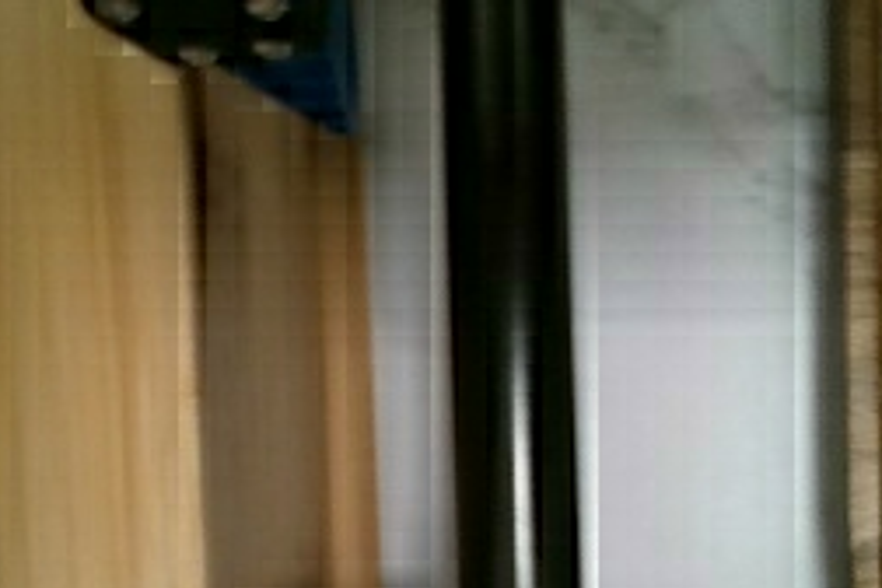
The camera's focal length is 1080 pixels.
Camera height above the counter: 264mm
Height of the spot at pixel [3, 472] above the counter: 127mm
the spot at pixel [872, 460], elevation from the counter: 17mm
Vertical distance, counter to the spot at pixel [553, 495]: 86mm
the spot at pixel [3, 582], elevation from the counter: 127mm
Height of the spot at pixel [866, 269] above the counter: 15mm
